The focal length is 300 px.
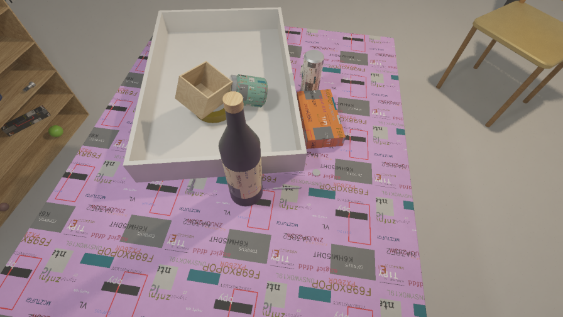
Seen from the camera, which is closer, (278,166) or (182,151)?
(278,166)

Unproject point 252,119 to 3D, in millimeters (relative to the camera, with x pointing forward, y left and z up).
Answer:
(818, 80, 108)

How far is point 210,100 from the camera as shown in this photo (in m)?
0.70

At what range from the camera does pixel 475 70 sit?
2058 mm

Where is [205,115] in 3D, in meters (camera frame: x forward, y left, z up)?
(0.739, 0.189, 0.107)

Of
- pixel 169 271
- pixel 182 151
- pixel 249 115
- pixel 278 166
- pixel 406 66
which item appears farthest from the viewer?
pixel 406 66

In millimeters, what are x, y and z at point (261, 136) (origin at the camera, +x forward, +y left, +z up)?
(785, 54, 57)

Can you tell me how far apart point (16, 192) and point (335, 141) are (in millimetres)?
1592

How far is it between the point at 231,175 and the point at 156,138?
319mm

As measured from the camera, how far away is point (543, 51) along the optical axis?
143.7 centimetres

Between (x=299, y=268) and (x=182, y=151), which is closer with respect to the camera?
(x=299, y=268)

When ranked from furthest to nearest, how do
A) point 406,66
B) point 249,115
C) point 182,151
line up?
point 406,66 > point 249,115 > point 182,151

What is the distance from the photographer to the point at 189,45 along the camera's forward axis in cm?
98.9

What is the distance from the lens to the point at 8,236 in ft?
4.36

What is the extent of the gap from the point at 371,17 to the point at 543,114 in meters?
1.36

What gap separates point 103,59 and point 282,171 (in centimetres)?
189.0

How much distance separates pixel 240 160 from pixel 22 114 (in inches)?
63.14

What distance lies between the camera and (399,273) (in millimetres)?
605

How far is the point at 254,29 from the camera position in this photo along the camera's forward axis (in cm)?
104.8

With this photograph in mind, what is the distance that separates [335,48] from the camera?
1009 millimetres

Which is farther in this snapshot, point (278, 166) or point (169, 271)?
point (278, 166)

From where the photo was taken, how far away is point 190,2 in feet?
7.98

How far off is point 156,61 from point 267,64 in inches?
13.03
